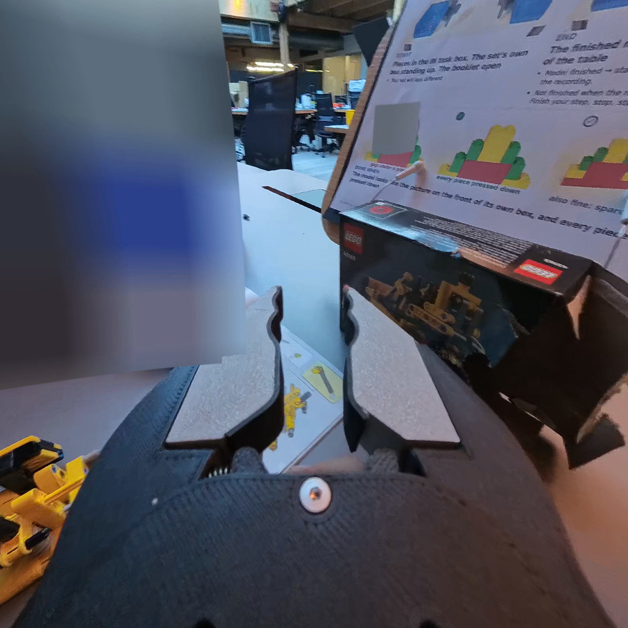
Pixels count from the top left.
which farther pixel x=375, y=208 or pixel x=435, y=225: pixel x=375, y=208
pixel x=396, y=437 z-depth (mm): 64
measured depth of pixel x=314, y=446 (mm): 184
depth reading for pixel x=311, y=313 (mm): 298
pixel x=329, y=102 depth estimate (mm): 4646
direct distance pixel x=396, y=437–pixel x=314, y=446 (mm): 136
range to pixel x=518, y=521 (mm): 50
d(pixel x=311, y=313, pixel x=435, y=225) (mm): 163
